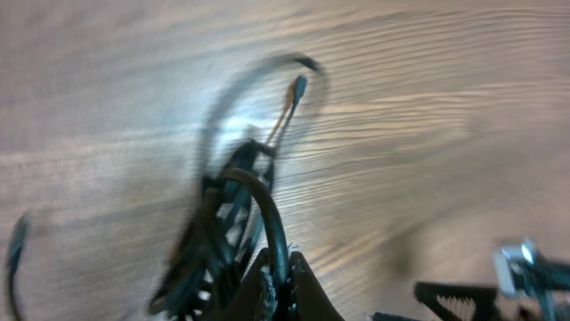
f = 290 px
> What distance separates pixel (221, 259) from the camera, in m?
It's roughly 0.286 m from the lens.
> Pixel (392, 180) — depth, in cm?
Close to 37.6 cm.
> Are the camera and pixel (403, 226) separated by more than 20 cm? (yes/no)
yes
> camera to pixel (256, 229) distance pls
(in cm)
Pixel (256, 229) sits about 31.1 cm away.
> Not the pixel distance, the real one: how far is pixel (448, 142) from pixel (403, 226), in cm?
It's about 14.3 cm.
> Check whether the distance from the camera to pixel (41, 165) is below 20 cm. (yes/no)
no
